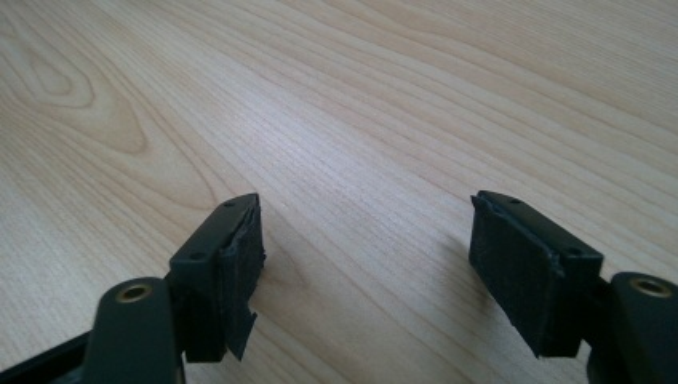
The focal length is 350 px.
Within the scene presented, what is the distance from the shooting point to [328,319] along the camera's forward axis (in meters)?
0.10

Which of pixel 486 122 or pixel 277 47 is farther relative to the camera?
pixel 277 47

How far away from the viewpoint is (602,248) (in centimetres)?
11.3

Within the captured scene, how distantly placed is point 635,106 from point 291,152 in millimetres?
141

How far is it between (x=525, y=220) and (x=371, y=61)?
0.11m

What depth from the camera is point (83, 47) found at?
162 mm

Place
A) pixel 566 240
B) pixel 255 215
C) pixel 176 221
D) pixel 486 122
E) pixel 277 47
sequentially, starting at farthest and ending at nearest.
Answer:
pixel 277 47
pixel 486 122
pixel 176 221
pixel 255 215
pixel 566 240

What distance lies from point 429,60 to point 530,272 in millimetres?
116

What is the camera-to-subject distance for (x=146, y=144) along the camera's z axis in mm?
134

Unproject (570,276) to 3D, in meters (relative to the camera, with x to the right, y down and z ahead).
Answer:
(0.041, 0.015, 0.061)

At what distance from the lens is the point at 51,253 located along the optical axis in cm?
11.2

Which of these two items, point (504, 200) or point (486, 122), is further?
point (486, 122)

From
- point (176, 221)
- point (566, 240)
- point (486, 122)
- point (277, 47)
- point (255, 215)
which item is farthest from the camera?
point (277, 47)

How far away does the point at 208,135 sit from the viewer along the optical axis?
0.447 ft

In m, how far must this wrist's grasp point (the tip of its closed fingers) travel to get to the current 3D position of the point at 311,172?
0.03

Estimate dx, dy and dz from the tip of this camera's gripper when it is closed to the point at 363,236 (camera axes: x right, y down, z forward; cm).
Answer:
(0.0, 0.8, 0.3)

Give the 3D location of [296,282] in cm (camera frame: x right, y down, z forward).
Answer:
(-1.3, 2.8, 10.8)

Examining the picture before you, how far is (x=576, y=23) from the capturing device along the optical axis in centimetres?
16.8

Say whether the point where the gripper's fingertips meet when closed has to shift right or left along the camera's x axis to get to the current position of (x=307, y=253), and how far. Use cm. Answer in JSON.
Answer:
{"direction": "left", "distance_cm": 1.9}

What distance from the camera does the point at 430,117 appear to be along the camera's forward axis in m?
0.14

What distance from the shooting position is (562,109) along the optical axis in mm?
141

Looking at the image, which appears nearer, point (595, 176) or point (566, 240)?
point (566, 240)

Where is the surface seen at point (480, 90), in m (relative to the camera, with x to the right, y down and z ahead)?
(0.060, -0.043, 0.147)

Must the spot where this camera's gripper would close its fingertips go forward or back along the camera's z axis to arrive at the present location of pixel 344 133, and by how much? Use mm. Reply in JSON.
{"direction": "forward", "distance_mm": 24}

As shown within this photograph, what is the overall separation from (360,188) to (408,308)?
43 millimetres

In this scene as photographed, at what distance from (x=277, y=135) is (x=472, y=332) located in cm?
9.6

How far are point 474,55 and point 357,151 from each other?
0.08m
